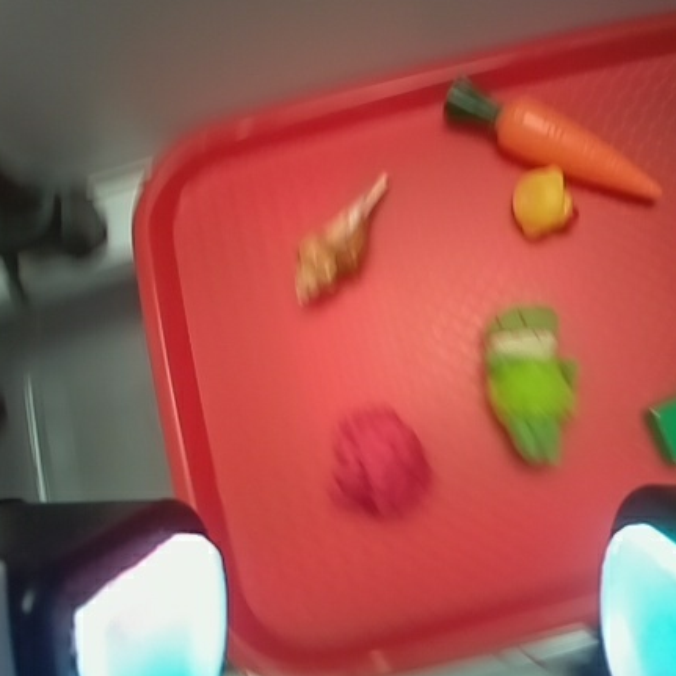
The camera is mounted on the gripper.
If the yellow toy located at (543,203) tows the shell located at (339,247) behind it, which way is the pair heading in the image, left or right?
Right
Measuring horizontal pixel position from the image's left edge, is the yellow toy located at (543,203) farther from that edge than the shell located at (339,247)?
Yes
